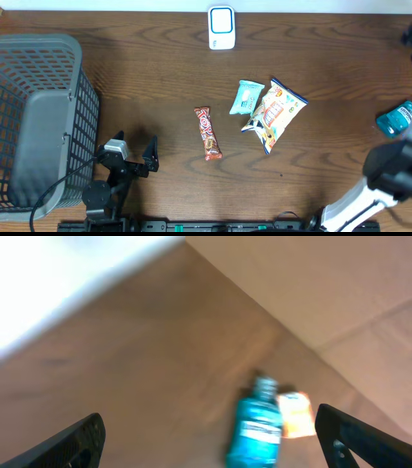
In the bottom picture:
how far left-right is the blurred teal bottle located at (256, 430) relative to the hand
A. right 3.4 inches
B. left 3.4 inches
Answer:
A.
Is the blurred teal bottle located at (256, 430) beyond where the jaws end up after a 5.5 inches advance along their pointing direction?
A. No
B. Yes
Answer:
B.
Q: Based on the wrist camera image, which vertical direction must the end effector shift to point directly at the blurred teal bottle located at (256, 430)?
A. down
B. up
Answer:
A.
